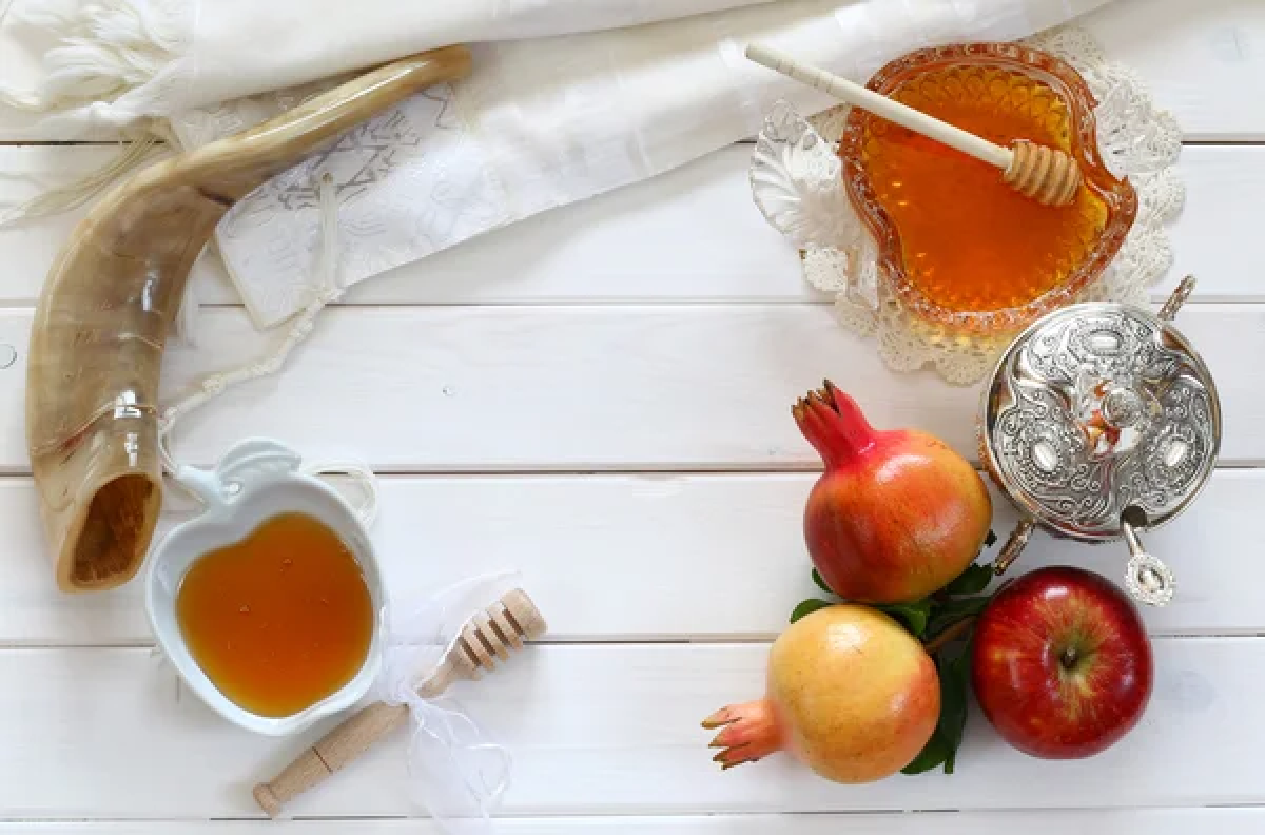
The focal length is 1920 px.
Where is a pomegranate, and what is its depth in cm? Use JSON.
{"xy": [838, 698], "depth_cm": 76.7}
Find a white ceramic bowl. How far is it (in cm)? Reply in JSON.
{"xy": [232, 521], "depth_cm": 81.3}
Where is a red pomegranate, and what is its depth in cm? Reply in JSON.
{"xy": [886, 505], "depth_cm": 77.0}
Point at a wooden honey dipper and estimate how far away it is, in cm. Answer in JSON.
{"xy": [1017, 159], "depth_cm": 80.1}
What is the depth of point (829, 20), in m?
0.843
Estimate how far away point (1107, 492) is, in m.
0.788
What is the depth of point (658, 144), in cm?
84.7
